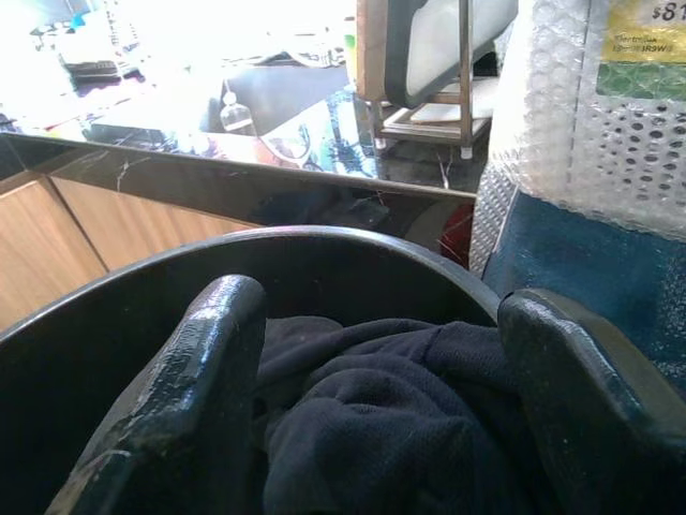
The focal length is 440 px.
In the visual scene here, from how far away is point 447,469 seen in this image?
0.326 feet

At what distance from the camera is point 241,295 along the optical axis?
89mm

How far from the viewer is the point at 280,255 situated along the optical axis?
0.251m

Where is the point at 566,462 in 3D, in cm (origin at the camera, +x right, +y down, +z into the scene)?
(3.8, 3.6, 7.5)

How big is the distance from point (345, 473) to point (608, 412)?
0.064 meters

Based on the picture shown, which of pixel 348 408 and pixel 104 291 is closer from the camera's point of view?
pixel 348 408

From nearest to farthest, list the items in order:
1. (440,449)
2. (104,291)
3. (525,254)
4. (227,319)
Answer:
(227,319)
(440,449)
(104,291)
(525,254)

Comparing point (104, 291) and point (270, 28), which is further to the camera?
point (270, 28)

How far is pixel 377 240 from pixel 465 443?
138 mm

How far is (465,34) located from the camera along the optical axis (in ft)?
1.187

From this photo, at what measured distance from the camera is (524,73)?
0.222 meters

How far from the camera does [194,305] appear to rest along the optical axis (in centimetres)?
8.5

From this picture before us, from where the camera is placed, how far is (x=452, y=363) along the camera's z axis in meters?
0.128

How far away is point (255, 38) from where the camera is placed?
0.974 meters

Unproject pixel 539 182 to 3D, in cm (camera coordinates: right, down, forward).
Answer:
(11.2, -4.3, 25.0)

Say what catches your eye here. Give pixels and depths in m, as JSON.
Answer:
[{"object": "dark clothes", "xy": [397, 430], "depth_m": 0.105}]

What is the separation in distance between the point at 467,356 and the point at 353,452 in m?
0.043

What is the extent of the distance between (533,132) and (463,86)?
180mm
